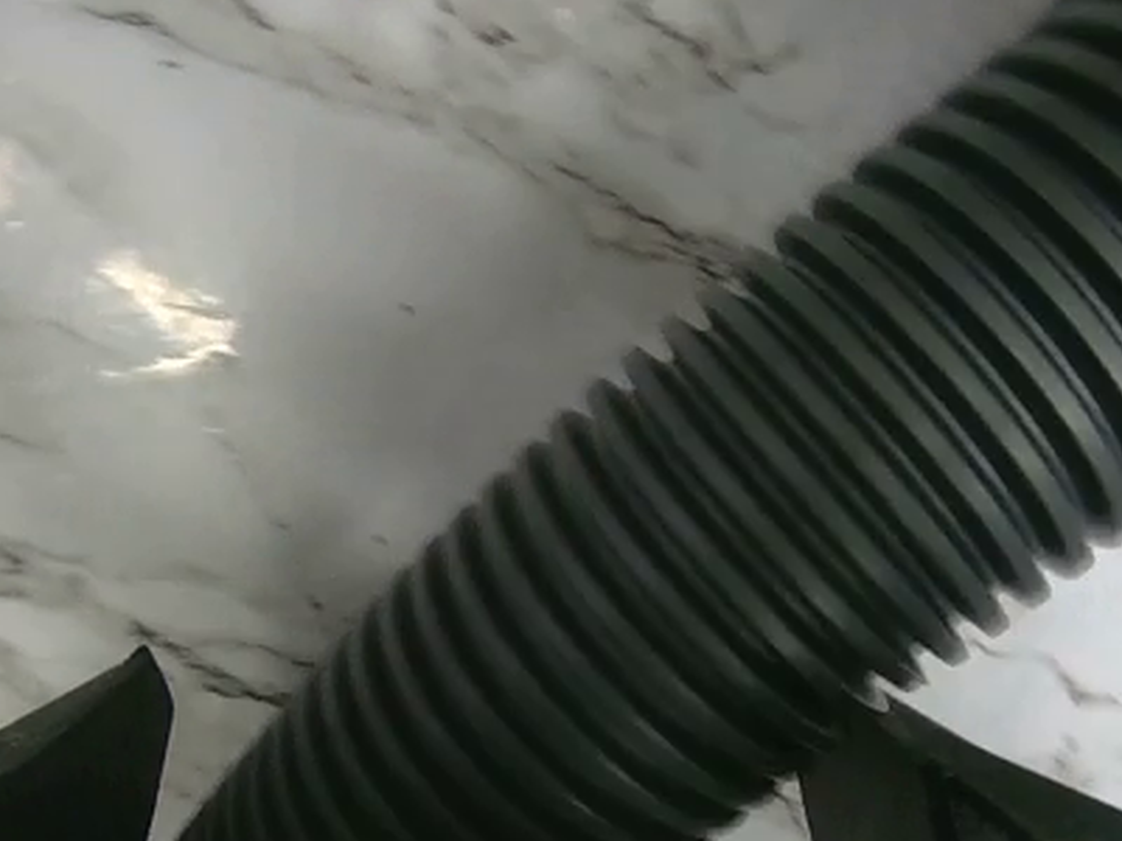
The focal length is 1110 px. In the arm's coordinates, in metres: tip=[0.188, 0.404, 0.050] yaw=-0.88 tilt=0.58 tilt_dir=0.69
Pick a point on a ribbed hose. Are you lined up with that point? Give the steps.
Ribbed hose: pixel (1092, 270)
Spot straight below the gripper: (478, 686)
Gap right in the image ≈ 0.060 m
Gap up in the image ≈ 0.055 m
Image right, in the arm's axes = (cos(yaw), sin(yaw)) = (cos(-0.88), sin(-0.88)) = (0.637, -0.771)
Image up, in the arm's axes = (-sin(yaw), cos(yaw)) = (0.771, 0.637)
Move = gap right * image right + gap up * image up = 0.060 * (0.637, -0.771) + 0.055 * (0.771, 0.637) = (0.081, -0.011) m
Target = tip + move = (0.188, 0.404) + (0.081, -0.011) = (0.269, 0.393) m
Length of the move = sqrt(0.081^2 + (-0.011)^2) = 0.082 m
Lined up (within 0.02 m)? 0.082 >= 0.02, so no
